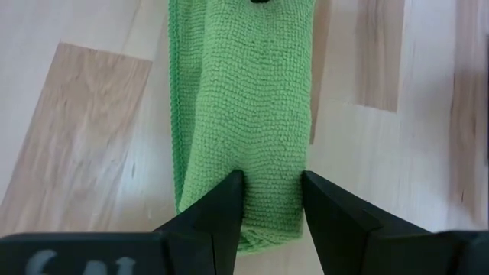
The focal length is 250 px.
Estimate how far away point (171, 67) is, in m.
0.110
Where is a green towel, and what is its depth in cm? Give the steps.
Position in the image: (241, 40)
Edges: (172, 127), (309, 127)
Span in pixels = 309 - 172 = 137 px
Actual span ≈ 5.9 cm
Depth = focal length * actual span / span in pixels = 250 * 5.9 / 137 = 10.8 cm
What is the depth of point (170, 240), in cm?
3.5
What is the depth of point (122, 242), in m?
0.035
